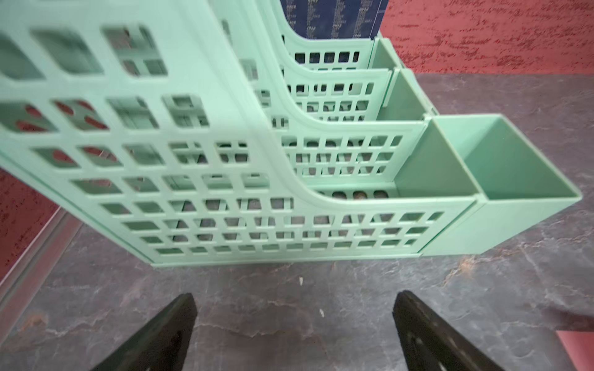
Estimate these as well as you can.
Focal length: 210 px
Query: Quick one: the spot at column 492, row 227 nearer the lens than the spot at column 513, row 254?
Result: Yep.
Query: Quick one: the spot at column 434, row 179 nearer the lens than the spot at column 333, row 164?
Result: Yep.
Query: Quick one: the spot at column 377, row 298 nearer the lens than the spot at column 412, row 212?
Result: Nope.
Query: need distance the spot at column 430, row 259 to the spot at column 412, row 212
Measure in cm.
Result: The straight-line distance between the spot at column 430, row 259 and the spot at column 412, row 212 is 9.2 cm.
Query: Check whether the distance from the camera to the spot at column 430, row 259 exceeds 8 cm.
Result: Yep.
